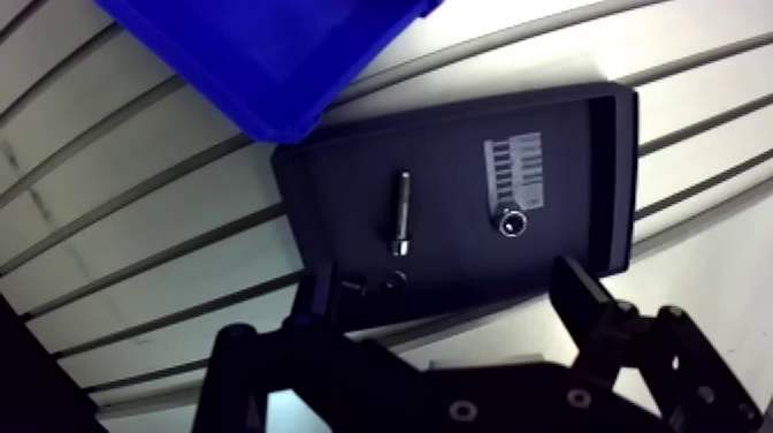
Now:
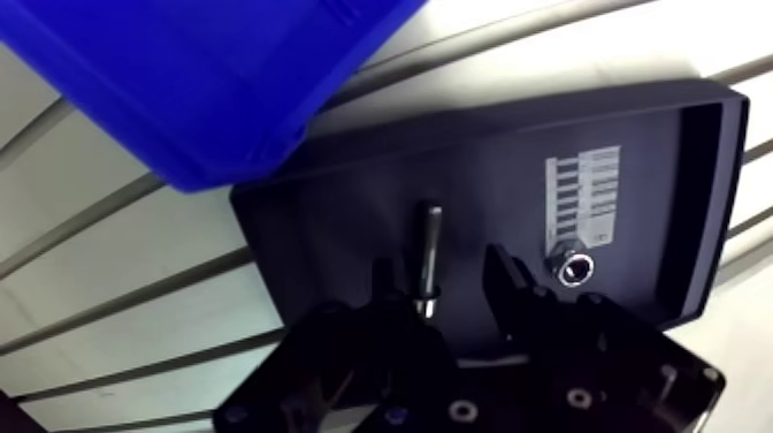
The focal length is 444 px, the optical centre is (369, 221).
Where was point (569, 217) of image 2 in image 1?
[506, 185]
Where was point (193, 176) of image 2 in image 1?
[260, 132]
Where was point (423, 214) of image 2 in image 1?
[398, 178]
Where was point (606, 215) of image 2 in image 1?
[536, 185]
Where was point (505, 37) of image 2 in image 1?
[453, 58]
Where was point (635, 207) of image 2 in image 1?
[559, 179]
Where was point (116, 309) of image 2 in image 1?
[165, 260]
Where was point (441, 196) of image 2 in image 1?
[412, 167]
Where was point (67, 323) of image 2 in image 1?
[118, 276]
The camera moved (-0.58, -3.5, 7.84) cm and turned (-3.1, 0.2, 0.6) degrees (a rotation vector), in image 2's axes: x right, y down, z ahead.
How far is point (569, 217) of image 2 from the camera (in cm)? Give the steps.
Same point in image 1: (506, 185)
Lens distortion: too large to triangulate
Depth ≈ 18.0 cm
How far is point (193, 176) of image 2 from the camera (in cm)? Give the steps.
Same point in image 1: (260, 132)
Lens distortion: too large to triangulate
Depth ≈ 9.5 cm
